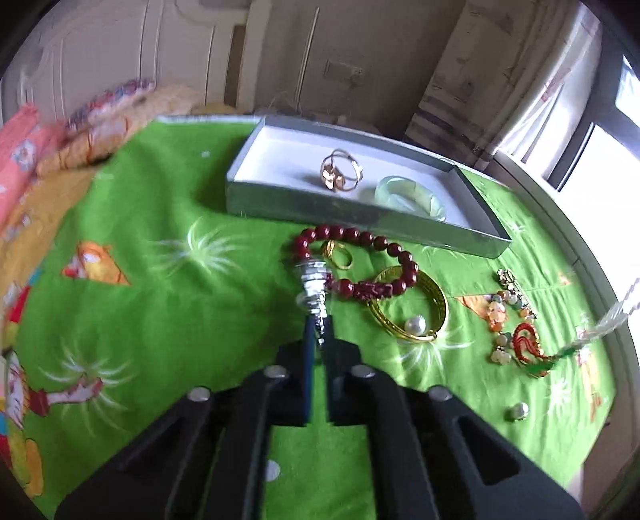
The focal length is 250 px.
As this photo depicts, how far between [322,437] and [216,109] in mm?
992

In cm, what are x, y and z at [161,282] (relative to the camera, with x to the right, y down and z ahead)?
(-9.9, 1.2, 13.2)

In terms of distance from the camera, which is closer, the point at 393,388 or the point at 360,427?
the point at 393,388

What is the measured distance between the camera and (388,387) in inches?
2.71

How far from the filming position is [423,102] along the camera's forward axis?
0.69m

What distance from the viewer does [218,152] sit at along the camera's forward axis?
0.811 feet

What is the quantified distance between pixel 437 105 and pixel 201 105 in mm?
868

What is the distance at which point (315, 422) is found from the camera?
105 millimetres

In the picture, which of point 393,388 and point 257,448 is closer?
point 257,448

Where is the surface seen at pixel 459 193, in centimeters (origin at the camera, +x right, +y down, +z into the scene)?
(20.1, -10.1, 30.3)

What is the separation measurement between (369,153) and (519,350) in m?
0.29

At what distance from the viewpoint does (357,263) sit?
181 millimetres

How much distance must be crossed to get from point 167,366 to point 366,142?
329 millimetres

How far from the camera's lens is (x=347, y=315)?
0.15 m

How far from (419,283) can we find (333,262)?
0.228ft

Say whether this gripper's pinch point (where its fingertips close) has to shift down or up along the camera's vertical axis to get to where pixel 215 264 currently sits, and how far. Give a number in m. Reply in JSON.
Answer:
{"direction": "up", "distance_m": 0.034}

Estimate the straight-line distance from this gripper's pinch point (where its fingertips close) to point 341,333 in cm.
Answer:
1.8

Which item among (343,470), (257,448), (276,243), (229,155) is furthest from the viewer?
(229,155)

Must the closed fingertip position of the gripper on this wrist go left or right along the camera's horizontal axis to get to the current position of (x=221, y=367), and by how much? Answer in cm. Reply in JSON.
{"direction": "left", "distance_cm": 5.0}

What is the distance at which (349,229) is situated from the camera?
19.0 centimetres

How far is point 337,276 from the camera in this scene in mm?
168

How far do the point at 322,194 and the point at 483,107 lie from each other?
2.650 ft

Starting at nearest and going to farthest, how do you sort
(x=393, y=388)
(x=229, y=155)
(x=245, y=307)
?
1. (x=393, y=388)
2. (x=245, y=307)
3. (x=229, y=155)

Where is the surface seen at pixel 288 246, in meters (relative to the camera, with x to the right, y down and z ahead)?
(-0.022, -0.012, 0.177)

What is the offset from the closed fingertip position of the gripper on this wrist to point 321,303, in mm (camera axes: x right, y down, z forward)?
(1, -15, -9)

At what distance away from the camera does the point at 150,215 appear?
16.4 centimetres

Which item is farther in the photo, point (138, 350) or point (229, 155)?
point (229, 155)
